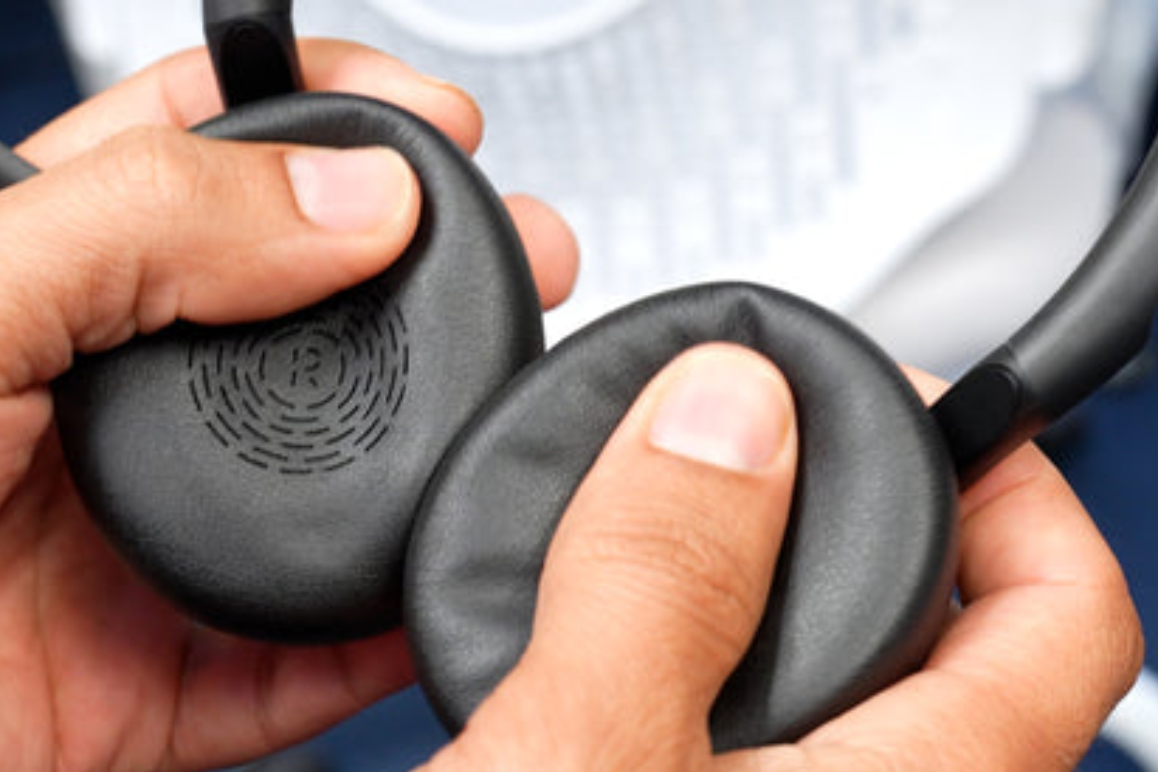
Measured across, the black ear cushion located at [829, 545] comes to 2.5 inches.
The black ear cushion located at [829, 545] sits 10.6 inches from the camera.
